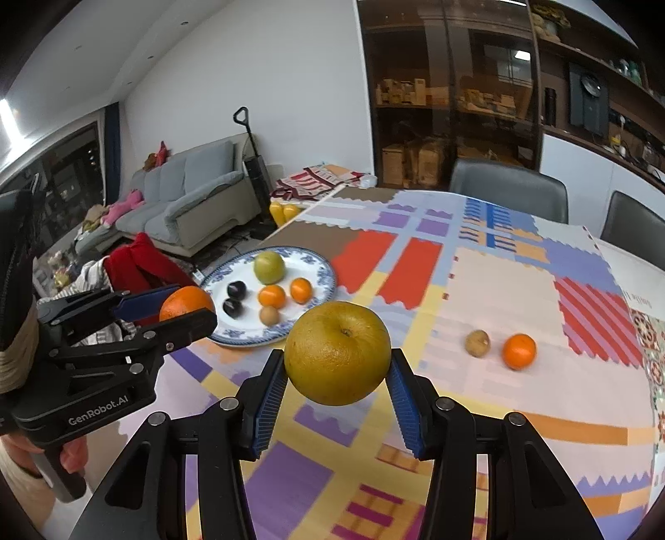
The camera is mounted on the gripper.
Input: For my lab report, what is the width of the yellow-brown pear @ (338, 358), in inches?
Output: 1.7 in
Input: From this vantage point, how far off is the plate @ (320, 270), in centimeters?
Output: 37.8 cm
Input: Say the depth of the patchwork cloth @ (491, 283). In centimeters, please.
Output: 32.9 cm
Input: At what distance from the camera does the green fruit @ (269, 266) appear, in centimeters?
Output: 35.7 cm
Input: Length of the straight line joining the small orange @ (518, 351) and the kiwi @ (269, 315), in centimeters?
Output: 28.2 cm
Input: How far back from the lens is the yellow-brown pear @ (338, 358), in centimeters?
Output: 9.1 cm
